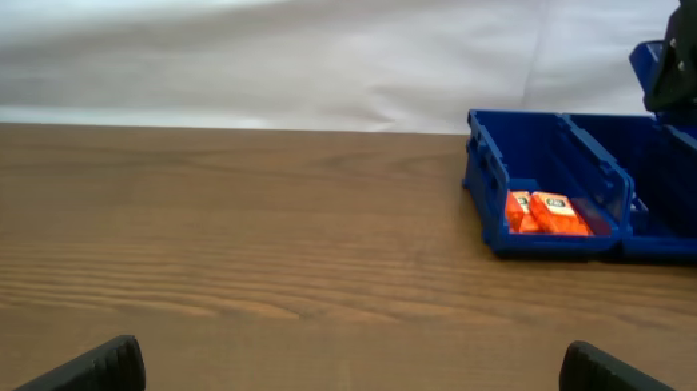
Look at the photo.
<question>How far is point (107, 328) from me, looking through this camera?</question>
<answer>Close to 301 millimetres.</answer>
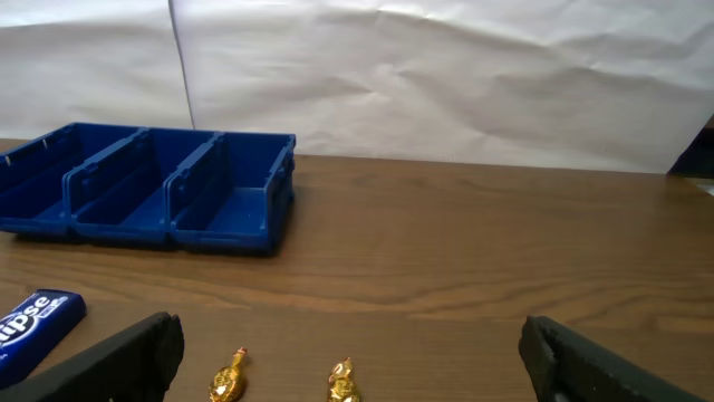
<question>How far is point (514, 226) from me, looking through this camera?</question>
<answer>Close to 462 millimetres.</answer>
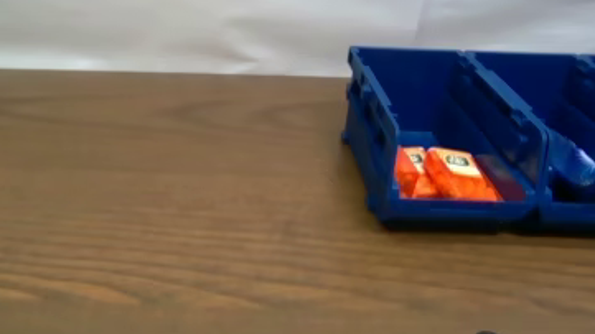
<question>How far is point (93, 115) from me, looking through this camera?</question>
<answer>Close to 488 millimetres.</answer>
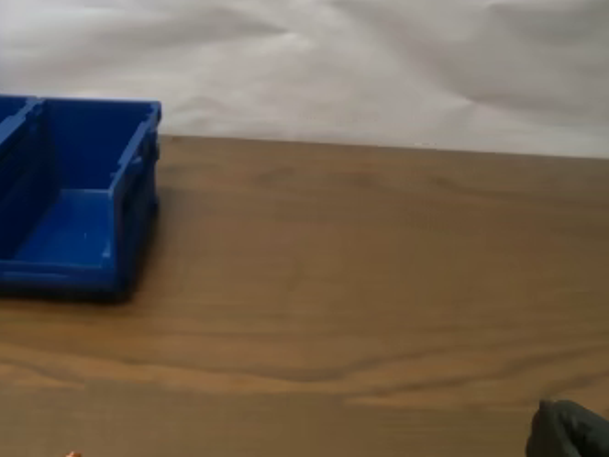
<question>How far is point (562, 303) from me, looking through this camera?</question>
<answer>Close to 424 millimetres.</answer>
